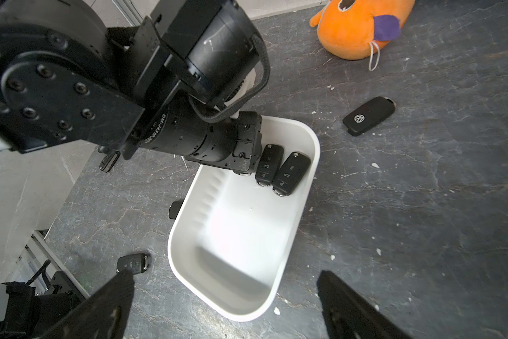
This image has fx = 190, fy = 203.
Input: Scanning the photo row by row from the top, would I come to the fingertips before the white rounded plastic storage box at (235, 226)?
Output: no
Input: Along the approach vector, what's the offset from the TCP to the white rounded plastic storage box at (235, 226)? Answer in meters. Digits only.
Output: 0.176
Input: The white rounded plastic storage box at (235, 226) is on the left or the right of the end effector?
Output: right
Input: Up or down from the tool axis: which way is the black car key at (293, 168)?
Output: down
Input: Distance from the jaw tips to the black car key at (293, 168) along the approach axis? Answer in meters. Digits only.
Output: 0.195
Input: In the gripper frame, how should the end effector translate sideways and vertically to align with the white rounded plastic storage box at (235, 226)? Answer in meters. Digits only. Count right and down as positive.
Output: (0.010, 0.128)
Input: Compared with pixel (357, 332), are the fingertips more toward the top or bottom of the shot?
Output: top
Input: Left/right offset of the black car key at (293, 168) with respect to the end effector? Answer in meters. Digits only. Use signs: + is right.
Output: 0.097
